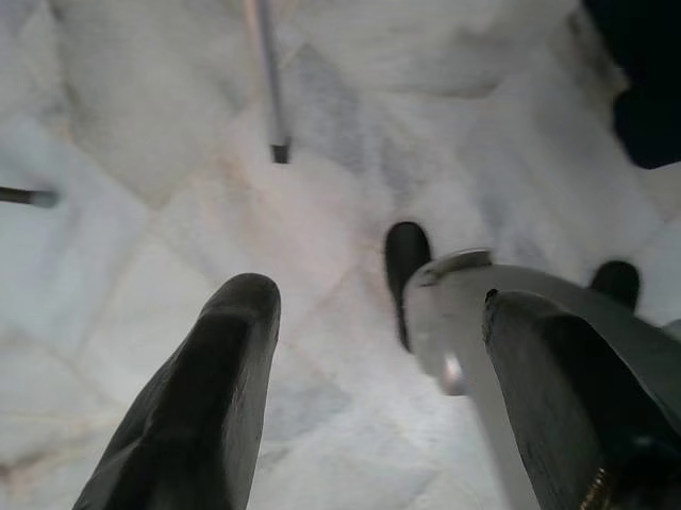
[INFO] lens-to-pixel (584, 274) distance: 640 millimetres
[INFO] pixel (451, 203) depth from viewpoint: 635 millimetres
[INFO] true distance pixel (399, 191) to pixel (584, 274): 301 millimetres
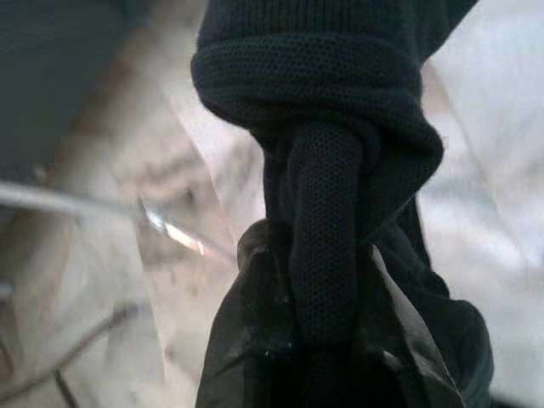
[INFO] lens-to-pixel (340, 109) distance: 61 millimetres
[INFO] pixel (509, 223) depth from viewpoint: 701 millimetres
[INFO] true distance pixel (340, 109) to pixel (162, 285): 1022 millimetres
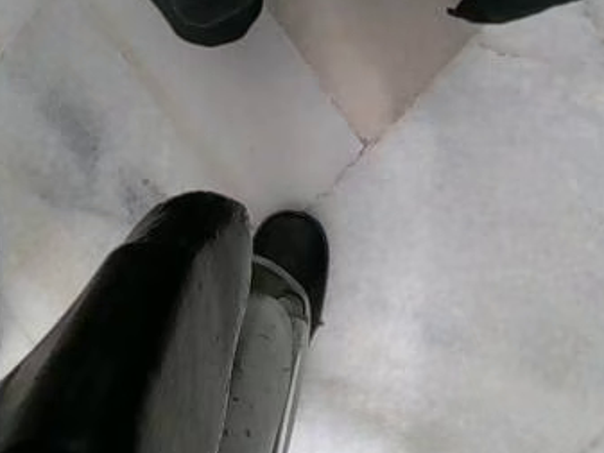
[INFO] lens-to-pixel (99, 197) distance: 651 millimetres
[INFO] pixel (327, 428) depth from viewpoint: 661 millimetres
[INFO] true distance pixel (477, 303) to pixel (327, 428): 172 millimetres
